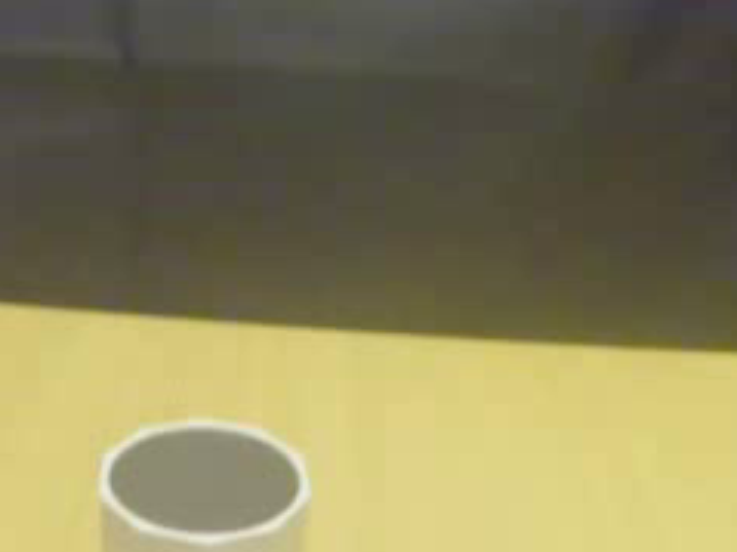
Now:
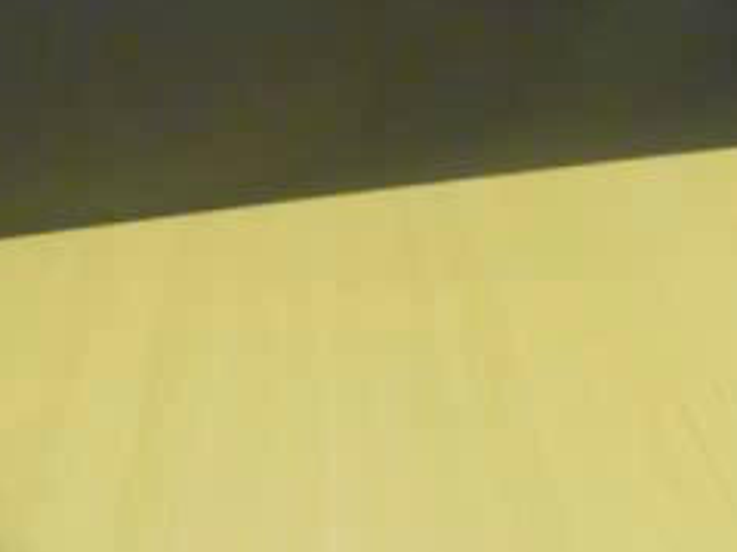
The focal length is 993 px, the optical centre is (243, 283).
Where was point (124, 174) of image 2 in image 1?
[301, 285]
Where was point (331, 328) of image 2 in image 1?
[502, 441]
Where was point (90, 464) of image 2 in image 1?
[324, 517]
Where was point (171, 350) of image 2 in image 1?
[370, 438]
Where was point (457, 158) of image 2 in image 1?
[577, 325]
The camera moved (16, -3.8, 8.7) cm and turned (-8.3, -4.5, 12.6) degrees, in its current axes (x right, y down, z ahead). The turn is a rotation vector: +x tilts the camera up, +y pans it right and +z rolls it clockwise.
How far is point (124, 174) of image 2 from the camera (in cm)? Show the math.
Match in image 1: (301, 285)
Lens distortion: too large to triangulate
Estimated depth ≈ 61.7 cm
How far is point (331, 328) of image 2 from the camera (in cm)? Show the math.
Match in image 1: (502, 441)
Lens distortion: too large to triangulate
Estimated depth ≈ 45.3 cm
